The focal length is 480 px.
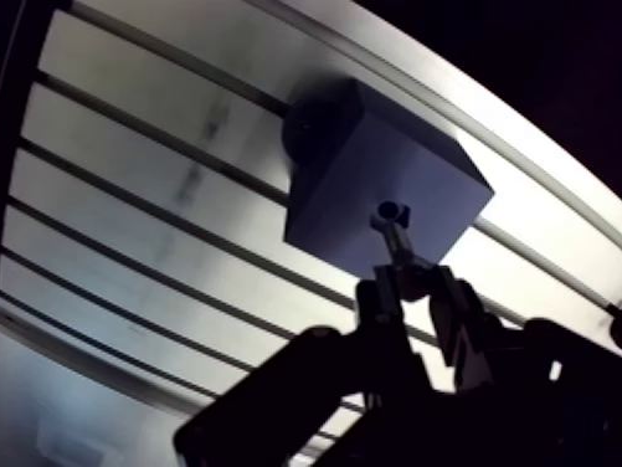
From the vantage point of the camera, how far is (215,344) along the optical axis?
0.363 meters

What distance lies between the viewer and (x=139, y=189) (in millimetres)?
294

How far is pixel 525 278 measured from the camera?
0.325 meters

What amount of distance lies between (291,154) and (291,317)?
13.2 cm

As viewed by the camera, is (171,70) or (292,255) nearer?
(171,70)

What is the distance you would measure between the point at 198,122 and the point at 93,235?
11.7 centimetres

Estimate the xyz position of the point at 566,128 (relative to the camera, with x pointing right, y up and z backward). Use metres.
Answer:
(0.162, 0.067, -0.266)

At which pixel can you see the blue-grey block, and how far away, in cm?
[375, 155], 20.6 cm

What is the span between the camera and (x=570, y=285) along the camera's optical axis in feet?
1.097

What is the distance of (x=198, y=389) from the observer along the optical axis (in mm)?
397

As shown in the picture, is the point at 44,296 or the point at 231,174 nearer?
the point at 231,174

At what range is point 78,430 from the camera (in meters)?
0.418

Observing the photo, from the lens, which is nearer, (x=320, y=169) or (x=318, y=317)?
(x=320, y=169)

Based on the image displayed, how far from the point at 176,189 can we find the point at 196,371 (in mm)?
168

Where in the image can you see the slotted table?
(116,175)

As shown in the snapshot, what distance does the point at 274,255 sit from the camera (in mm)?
318

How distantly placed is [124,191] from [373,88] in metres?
0.173

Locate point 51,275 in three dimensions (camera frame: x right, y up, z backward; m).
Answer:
(-0.206, -0.032, -0.337)

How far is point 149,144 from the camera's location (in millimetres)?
278
